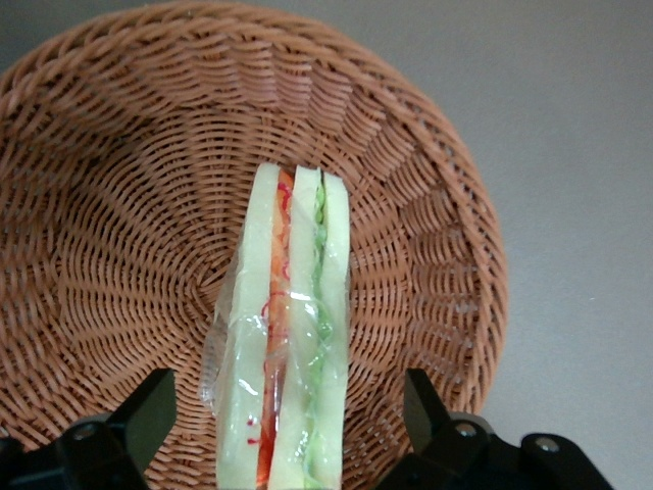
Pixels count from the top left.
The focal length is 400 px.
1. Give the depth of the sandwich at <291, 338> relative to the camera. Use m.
~0.157 m
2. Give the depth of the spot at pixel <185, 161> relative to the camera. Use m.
~0.223 m
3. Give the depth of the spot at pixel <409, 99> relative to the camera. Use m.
~0.181 m
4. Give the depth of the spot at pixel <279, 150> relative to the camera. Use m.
~0.221 m
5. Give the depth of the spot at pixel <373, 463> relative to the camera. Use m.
~0.228 m
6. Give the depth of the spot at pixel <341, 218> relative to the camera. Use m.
~0.189 m
